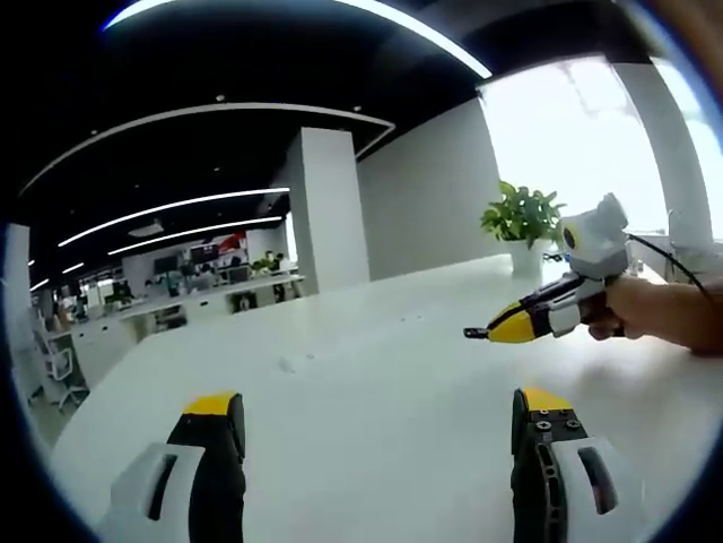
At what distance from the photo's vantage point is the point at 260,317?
2.223ft

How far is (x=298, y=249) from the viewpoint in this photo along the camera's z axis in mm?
2895

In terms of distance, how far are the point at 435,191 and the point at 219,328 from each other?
2735 millimetres

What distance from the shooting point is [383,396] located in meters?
0.24

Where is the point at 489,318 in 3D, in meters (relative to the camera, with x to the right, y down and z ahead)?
(0.220, 0.061, 0.411)

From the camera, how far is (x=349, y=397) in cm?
24.0

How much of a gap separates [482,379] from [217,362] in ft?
1.39

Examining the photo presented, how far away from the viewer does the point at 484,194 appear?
7.238ft

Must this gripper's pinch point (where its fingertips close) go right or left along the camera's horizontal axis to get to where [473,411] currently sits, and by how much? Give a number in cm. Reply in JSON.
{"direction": "right", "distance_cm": 9.5}

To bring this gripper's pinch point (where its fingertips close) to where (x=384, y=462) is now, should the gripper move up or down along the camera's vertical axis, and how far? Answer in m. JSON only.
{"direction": "down", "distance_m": 0.081}

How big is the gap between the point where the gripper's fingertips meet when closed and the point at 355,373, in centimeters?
18.0

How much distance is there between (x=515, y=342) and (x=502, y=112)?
279.3cm

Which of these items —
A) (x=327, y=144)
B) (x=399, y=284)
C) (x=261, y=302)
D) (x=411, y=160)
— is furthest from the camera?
(x=261, y=302)

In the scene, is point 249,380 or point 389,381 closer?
point 389,381

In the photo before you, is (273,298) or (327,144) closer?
(327,144)

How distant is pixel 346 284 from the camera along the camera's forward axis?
280.4 centimetres

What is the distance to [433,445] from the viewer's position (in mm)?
154

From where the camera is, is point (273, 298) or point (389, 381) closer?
point (389, 381)

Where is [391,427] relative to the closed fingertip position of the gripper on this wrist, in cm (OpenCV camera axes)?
(1.9, 7.4, 6.1)

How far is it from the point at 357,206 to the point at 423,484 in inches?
114.56

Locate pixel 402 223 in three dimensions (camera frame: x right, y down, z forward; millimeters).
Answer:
(416, -866, 3228)

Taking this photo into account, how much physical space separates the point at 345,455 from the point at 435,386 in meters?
0.12

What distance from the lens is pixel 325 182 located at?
8.376 ft

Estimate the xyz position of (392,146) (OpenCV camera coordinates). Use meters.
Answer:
(0.286, -2.014, 3.040)

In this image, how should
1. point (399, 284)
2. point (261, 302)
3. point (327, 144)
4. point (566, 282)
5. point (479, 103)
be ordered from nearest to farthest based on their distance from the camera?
point (566, 282)
point (399, 284)
point (479, 103)
point (327, 144)
point (261, 302)

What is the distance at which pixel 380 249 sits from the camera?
371.9 cm

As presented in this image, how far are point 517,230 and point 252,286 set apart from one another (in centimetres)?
229.9
